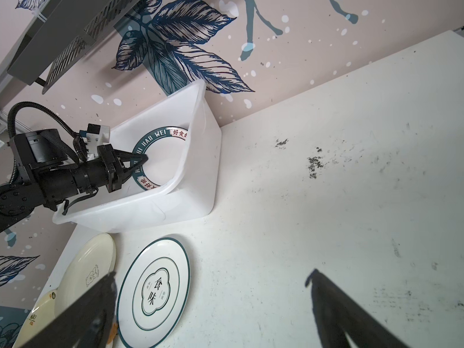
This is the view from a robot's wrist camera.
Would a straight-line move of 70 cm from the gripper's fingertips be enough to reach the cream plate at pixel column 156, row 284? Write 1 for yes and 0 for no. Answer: 1
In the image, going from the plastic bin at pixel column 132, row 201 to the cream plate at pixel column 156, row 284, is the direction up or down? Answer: down
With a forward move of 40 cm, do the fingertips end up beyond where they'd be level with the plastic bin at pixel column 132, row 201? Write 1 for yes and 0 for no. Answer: 1
